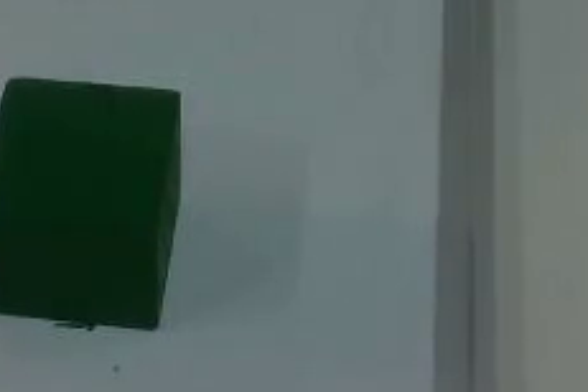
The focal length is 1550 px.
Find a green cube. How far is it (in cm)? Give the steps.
Pixel: (80, 176)
Edges: (63, 322), (87, 84)
Size in pixels = √((87 - 63)² + (322 - 84)²) = 239 px
True size ≈ 6.6 cm
Depth = focal length × true size / size in pixels = 1550 × 6.6 / 239 = 42.8 cm
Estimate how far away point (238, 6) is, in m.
0.51
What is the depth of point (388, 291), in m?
0.43
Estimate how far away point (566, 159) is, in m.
0.47
